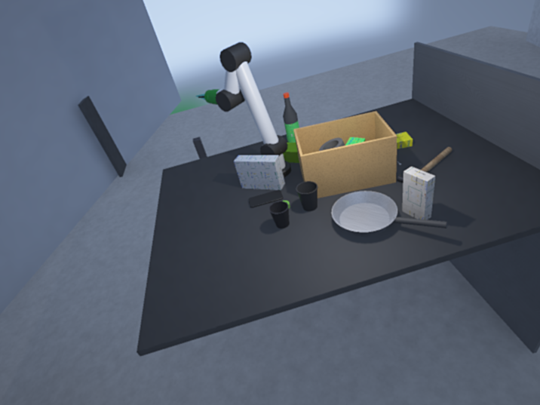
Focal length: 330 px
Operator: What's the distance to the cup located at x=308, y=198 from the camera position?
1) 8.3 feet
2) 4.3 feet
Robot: 2
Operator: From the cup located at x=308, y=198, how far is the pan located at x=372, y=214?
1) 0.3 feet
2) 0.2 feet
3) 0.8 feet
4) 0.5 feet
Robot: 3
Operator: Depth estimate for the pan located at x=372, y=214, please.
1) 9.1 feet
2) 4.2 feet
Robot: 2
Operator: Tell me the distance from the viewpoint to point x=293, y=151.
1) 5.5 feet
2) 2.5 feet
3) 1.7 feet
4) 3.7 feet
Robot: 1
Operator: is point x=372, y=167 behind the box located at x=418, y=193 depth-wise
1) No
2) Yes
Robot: 2
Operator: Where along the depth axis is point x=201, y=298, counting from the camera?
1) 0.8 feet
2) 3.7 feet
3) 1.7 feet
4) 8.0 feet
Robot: 2
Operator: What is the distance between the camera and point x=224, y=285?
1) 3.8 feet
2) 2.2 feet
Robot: 1
